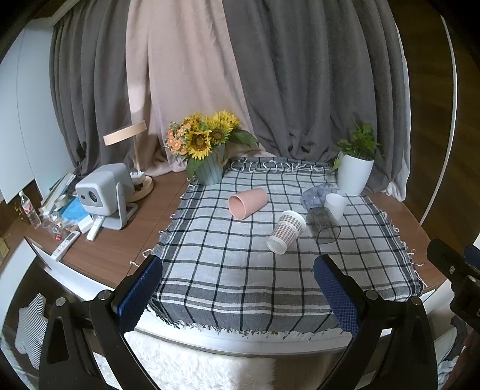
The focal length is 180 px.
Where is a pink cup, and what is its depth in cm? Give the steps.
Location: (244, 203)
Endpoints: (229, 211), (266, 192)
Size in the image = sqrt((266 - 229)**2 + (211 - 192)**2) = 42 px
Physical size ~ 12.0 cm
Depth = focal length * physical size / size in the image = 180 * 12.0 / 42 = 51.4 cm
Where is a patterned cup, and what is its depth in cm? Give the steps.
Location: (290, 225)
Endpoints: (269, 249), (299, 214)
Size in the image = sqrt((299 - 269)**2 + (249 - 214)**2) = 46 px
Physical size ~ 10.8 cm
Depth = focal length * physical size / size in the image = 180 * 10.8 / 46 = 42.3 cm
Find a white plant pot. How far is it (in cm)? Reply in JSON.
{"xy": [354, 171], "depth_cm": 53.5}
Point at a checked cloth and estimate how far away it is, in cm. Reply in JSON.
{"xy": [222, 279], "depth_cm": 36.8}
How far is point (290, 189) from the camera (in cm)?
64.2
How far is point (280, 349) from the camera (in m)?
0.450
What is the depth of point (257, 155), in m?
0.793
